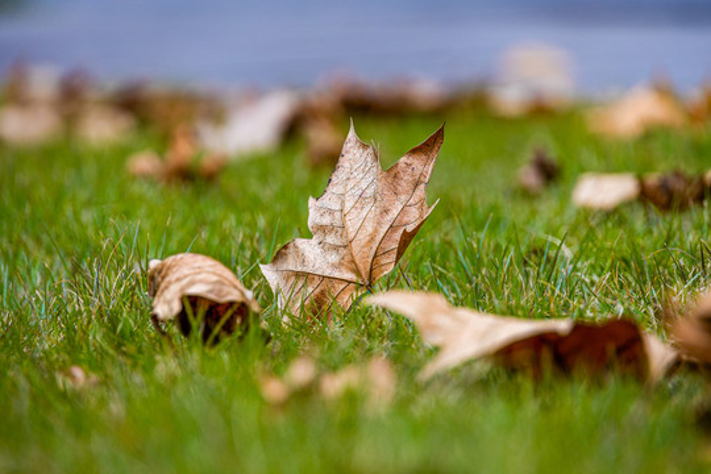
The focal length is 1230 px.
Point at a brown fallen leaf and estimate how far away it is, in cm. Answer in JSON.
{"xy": [529, 339], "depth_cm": 52.8}
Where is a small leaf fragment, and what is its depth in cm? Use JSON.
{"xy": [199, 294], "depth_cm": 58.5}
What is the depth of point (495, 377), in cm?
53.6
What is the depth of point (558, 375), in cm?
52.6
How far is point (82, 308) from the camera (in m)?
0.637
